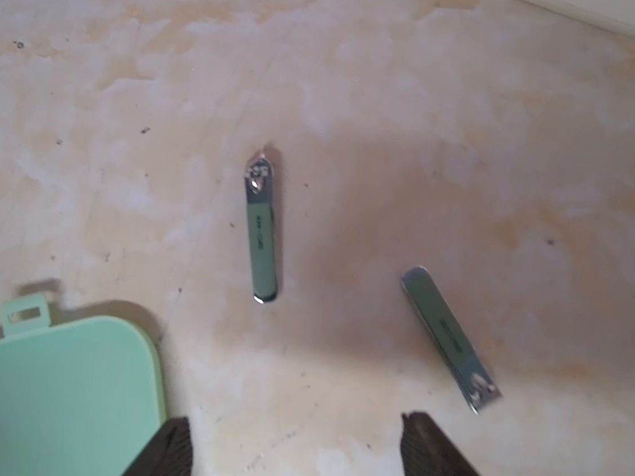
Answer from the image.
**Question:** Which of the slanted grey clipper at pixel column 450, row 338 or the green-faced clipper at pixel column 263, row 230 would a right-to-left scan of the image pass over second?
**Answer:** The green-faced clipper.

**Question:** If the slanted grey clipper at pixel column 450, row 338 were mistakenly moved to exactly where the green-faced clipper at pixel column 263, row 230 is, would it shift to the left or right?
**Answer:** Left.

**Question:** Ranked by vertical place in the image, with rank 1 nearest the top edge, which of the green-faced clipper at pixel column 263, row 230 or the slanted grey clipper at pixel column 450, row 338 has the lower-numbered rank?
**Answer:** The green-faced clipper.

